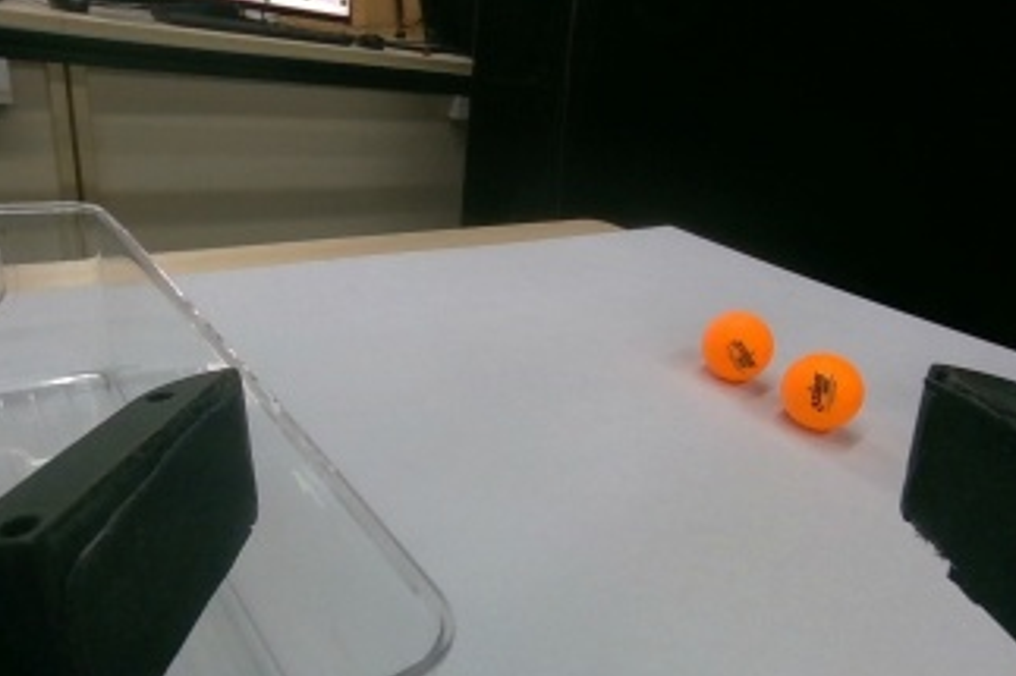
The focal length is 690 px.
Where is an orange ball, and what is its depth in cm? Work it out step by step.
Position in the image: (822, 388)
Endpoints: (822, 353), (822, 429)
Apparent size = 429 - 353 = 76 px
Real size ~ 3.8 cm
Depth = focal length * real size / apparent size = 690 * 3.8 / 76 = 34.5 cm
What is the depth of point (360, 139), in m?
1.682
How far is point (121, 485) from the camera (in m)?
0.063
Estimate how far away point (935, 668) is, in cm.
22.3
